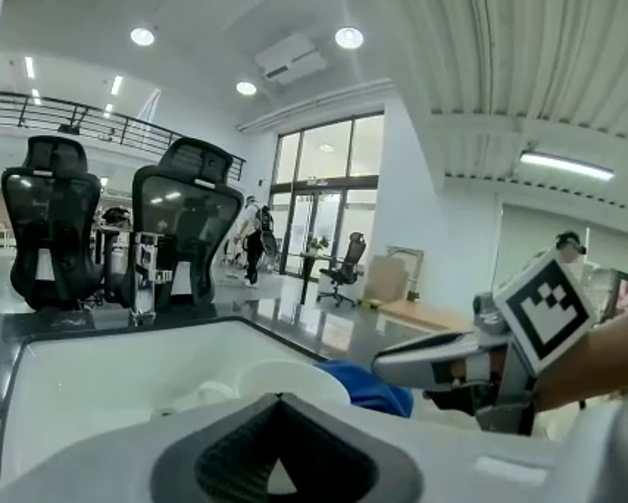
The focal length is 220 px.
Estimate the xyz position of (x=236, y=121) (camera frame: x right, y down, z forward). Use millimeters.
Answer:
(-2162, -3936, 6008)

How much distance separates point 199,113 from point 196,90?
2.146ft

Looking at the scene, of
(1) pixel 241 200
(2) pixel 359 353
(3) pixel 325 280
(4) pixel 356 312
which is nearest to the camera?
(2) pixel 359 353

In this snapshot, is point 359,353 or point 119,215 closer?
point 359,353

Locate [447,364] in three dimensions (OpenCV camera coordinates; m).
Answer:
(0.115, 0.088, 0.160)

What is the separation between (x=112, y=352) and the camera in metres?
0.246

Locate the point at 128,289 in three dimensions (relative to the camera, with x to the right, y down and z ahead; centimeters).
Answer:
(-76.1, 13.2, 71.8)

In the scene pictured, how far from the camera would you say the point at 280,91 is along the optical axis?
18.385 ft

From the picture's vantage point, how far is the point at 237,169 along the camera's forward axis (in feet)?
20.961

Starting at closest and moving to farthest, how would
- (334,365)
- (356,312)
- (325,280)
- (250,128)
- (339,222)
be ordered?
(334,365), (356,312), (325,280), (339,222), (250,128)

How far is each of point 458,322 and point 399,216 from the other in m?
3.090

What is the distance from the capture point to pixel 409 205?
4228 mm

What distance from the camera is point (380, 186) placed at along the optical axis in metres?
4.544

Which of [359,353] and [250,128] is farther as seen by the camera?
[250,128]

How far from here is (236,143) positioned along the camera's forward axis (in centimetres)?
618.3

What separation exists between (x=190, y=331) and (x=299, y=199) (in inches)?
226.96

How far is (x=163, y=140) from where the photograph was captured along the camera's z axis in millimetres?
4616

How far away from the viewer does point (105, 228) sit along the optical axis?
806 millimetres

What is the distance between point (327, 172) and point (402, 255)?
9.241ft

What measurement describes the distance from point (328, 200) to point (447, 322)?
14.639 ft

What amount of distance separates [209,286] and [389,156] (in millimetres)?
4555

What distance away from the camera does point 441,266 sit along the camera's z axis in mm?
3836

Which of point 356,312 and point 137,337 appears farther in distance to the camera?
point 356,312
